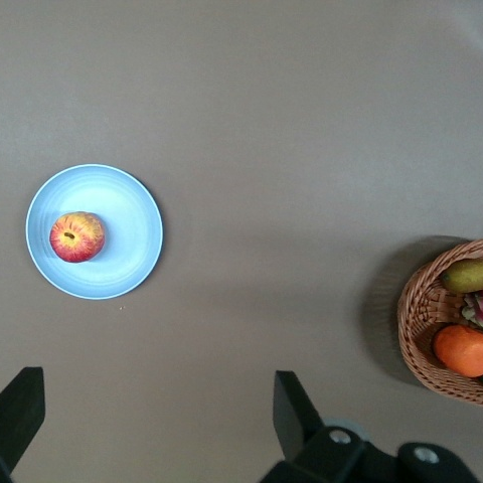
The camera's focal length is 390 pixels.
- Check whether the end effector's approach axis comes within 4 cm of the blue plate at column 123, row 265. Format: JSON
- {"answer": false}
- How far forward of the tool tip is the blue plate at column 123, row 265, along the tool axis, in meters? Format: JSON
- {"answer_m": 0.429}
